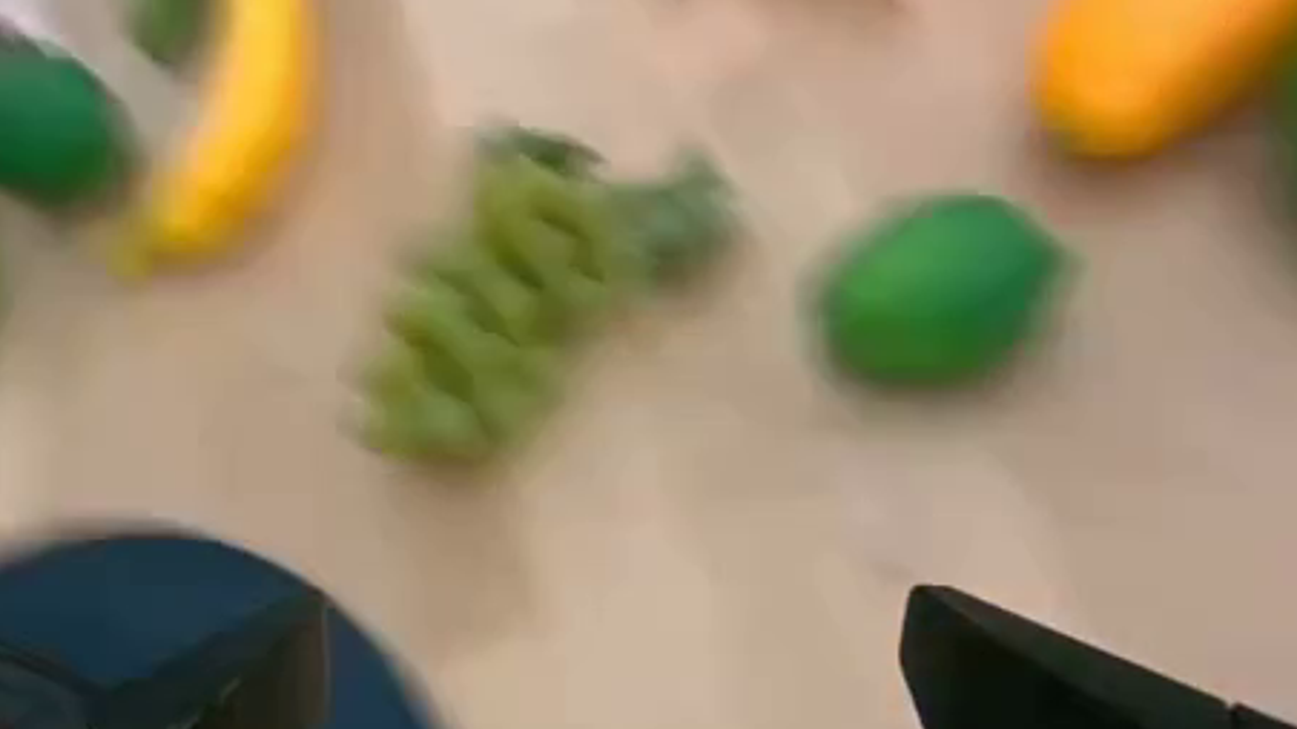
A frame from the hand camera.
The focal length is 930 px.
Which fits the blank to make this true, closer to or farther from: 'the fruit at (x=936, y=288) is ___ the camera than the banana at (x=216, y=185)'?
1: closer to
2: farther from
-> 1
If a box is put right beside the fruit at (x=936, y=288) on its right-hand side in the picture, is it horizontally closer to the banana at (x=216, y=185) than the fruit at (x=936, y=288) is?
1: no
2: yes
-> 1
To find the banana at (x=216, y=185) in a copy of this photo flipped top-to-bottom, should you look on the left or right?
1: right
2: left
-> 2
